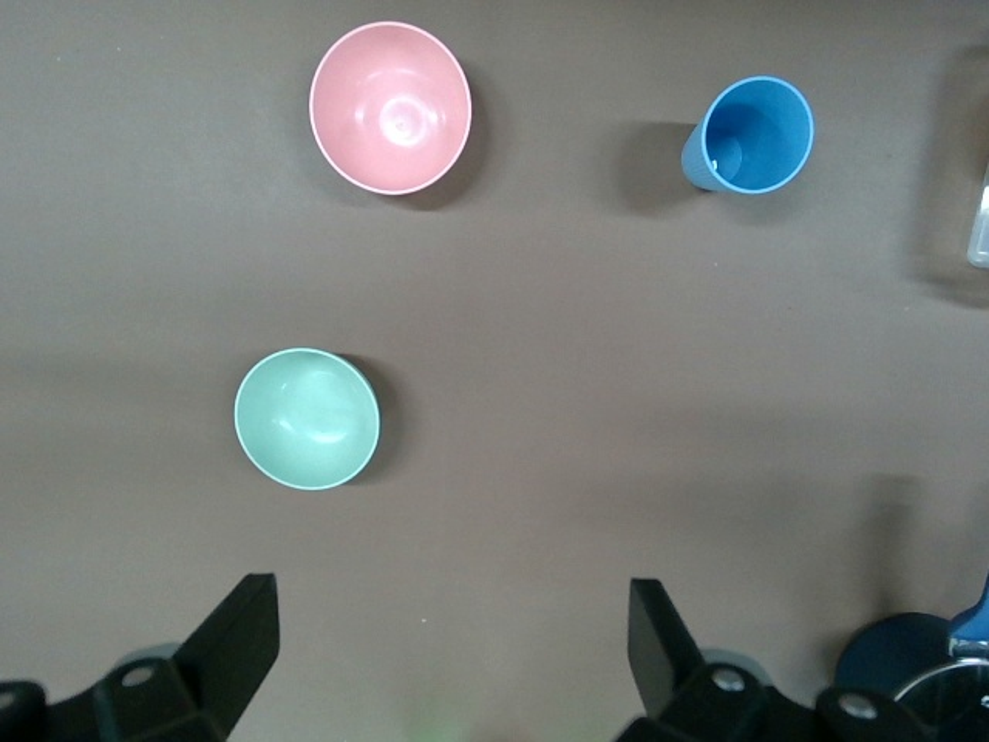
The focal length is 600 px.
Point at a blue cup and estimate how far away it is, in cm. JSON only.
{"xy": [750, 146], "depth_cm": 52.7}
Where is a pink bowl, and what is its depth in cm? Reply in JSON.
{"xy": [390, 96], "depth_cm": 52.9}
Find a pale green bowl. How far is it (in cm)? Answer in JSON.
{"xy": [306, 421], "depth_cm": 59.8}
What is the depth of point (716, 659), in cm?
64.1
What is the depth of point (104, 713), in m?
0.097
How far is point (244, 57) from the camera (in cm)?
53.8
